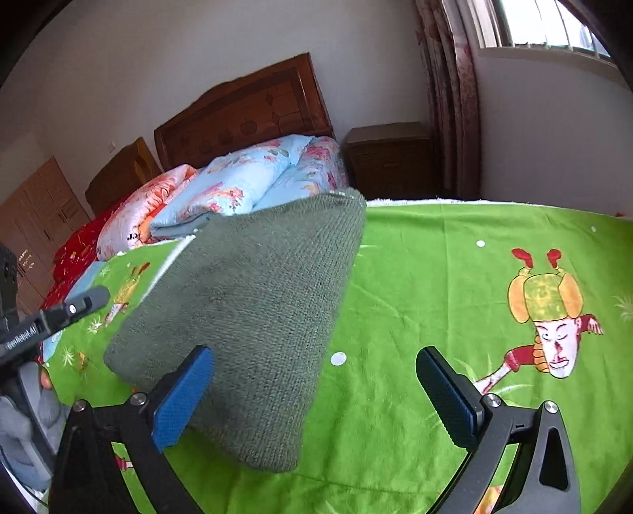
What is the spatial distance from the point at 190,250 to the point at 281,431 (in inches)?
7.87

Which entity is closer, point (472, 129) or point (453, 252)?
point (453, 252)

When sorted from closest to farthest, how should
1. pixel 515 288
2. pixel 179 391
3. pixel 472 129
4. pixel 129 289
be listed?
pixel 179 391, pixel 515 288, pixel 129 289, pixel 472 129

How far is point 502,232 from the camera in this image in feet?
0.690

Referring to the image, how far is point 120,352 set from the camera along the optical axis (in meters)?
0.160

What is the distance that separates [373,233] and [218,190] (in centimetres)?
71.0

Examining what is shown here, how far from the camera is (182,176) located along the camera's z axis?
45.34 inches

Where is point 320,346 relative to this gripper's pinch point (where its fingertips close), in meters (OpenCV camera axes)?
(0.003, 0.007, 0.017)

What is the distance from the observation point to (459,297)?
7.14 inches

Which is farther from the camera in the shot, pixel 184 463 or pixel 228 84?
pixel 228 84

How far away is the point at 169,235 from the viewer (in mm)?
904

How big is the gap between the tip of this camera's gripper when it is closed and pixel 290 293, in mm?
36

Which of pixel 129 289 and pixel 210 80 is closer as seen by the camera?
pixel 129 289

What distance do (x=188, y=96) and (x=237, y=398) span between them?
212.9 centimetres

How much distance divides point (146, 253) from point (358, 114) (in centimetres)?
148.0

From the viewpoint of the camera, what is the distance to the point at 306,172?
100.0cm

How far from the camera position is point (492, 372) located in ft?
0.427

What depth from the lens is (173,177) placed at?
3.632ft

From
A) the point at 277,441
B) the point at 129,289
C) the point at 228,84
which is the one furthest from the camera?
the point at 228,84

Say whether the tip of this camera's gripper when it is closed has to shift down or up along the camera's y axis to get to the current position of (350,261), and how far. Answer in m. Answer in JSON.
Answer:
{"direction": "up", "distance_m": 0.048}

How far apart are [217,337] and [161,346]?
5.8 centimetres

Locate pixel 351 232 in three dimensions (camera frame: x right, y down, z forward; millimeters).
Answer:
(32, -38, 209)

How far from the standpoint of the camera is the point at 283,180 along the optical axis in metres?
1.001

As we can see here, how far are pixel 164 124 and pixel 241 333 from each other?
224.5 centimetres

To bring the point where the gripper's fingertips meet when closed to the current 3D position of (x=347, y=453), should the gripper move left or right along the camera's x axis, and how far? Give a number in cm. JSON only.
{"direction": "right", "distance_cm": 2.0}

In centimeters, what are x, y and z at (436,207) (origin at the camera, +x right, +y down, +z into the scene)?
(15.0, -8.4, 26.5)

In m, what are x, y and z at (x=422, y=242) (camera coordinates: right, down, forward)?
(0.114, -0.036, 0.238)
